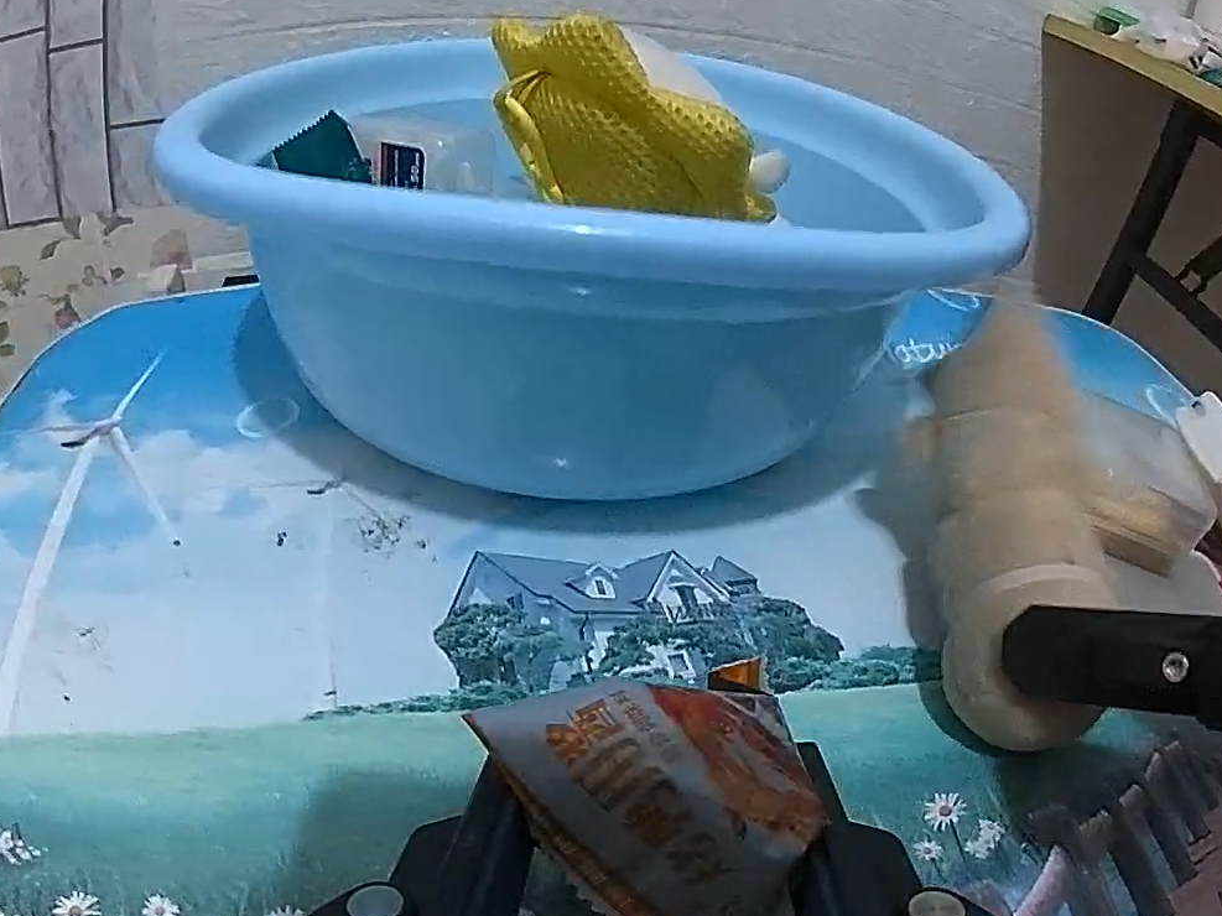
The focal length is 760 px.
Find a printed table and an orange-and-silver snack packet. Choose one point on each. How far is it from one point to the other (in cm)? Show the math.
Printed table: pixel (176, 789), depth: about 12.9 cm
Orange-and-silver snack packet: pixel (677, 826), depth: about 9.2 cm
Offset across the image: about 10.2 cm
Depth offset = 12.9 - 9.2 = 3.7 cm
Total distance = sqrt(offset across the image^2 + depth offset^2) = sqrt(10.2^2 + 3.7^2) = 10.9 cm
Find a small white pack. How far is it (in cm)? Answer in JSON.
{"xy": [424, 164], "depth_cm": 18.8}
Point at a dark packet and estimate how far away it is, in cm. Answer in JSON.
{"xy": [325, 151], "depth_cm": 19.0}
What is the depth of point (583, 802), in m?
0.095
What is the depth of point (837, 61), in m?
0.626
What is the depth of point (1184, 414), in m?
0.238
